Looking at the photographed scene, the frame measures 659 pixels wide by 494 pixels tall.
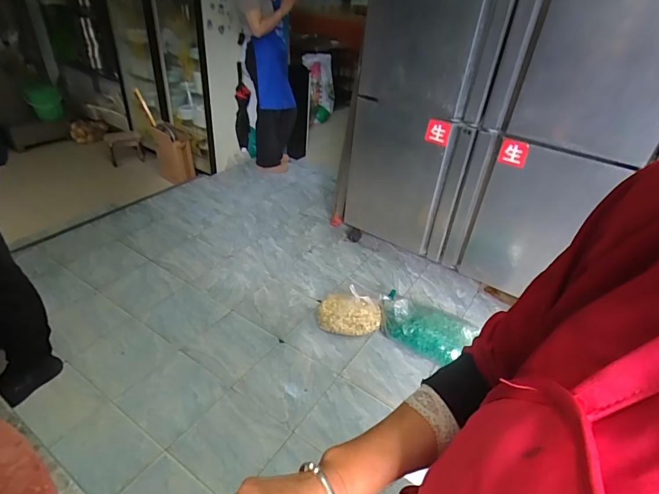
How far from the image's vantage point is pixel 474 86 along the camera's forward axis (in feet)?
5.558

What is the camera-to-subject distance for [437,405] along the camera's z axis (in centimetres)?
37.5

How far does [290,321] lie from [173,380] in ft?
1.721

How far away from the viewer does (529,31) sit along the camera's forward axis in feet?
4.806

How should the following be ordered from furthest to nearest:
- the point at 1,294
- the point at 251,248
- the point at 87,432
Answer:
1. the point at 251,248
2. the point at 87,432
3. the point at 1,294

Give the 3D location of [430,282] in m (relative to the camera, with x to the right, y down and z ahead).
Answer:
(0.528, 0.184, 2.095)

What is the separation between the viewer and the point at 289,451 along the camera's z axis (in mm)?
1348

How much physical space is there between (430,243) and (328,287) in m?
0.558

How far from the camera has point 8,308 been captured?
121.9cm

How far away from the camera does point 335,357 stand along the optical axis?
64.75 inches

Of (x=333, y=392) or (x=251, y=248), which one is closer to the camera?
(x=333, y=392)

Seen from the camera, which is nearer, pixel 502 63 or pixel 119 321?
pixel 502 63

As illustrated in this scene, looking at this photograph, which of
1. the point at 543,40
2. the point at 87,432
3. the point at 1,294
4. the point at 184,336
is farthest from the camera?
the point at 184,336

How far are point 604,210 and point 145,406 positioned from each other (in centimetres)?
153.8

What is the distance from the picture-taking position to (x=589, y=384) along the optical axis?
183 mm

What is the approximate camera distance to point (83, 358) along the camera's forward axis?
60.30 inches

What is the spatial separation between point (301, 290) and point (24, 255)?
133.3 cm

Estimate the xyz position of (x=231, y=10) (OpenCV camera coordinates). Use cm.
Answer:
(-57.0, -137.9, 232.9)

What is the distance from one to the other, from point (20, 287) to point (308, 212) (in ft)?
5.071

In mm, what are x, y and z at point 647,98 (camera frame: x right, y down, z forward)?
(1049, -489, 1316)

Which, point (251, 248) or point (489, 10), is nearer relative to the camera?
point (489, 10)

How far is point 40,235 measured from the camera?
7.368 feet

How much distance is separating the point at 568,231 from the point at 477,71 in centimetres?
81.5
